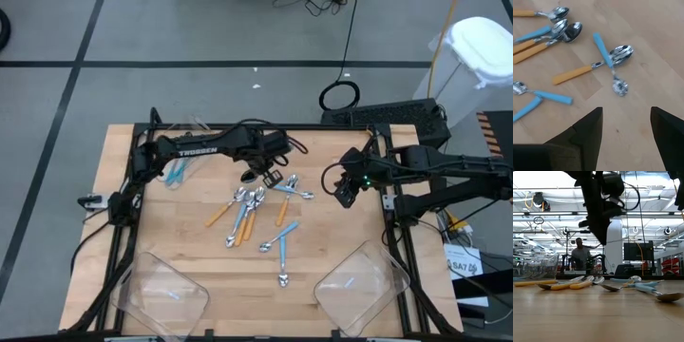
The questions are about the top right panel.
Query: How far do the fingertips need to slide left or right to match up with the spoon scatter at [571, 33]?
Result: Left: 10.3 cm.
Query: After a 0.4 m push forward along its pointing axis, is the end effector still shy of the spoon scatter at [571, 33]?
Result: No.
